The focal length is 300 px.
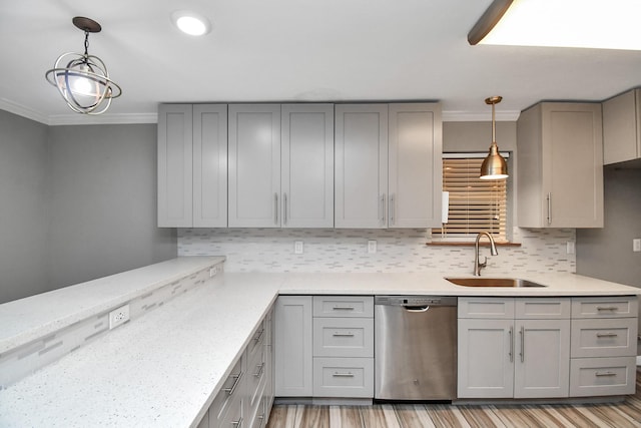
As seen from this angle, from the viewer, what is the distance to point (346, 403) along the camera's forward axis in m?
2.22

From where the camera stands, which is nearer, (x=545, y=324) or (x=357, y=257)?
(x=545, y=324)

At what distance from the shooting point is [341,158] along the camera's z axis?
2453mm

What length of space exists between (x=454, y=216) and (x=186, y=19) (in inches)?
100

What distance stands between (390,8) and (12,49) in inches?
81.6

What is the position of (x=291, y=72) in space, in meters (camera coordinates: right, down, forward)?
(-0.19, -0.92, 1.98)

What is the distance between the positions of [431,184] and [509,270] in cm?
115

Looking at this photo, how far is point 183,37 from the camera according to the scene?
5.24ft

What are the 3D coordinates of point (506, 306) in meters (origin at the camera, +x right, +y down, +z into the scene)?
(1.32, 0.66, 2.15)

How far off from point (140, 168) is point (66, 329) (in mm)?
1998

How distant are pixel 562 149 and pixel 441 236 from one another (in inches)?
45.7

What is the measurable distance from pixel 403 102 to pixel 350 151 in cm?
59

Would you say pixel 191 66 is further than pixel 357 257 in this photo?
No

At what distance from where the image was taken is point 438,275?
8.80ft

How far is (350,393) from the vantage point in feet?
7.14

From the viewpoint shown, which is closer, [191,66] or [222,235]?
[191,66]

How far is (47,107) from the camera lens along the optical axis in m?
2.56

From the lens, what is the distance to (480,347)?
2.16 metres

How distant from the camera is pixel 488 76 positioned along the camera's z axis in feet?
6.64

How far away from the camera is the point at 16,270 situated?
2525mm

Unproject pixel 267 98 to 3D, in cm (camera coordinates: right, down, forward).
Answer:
(-42, -91, 240)
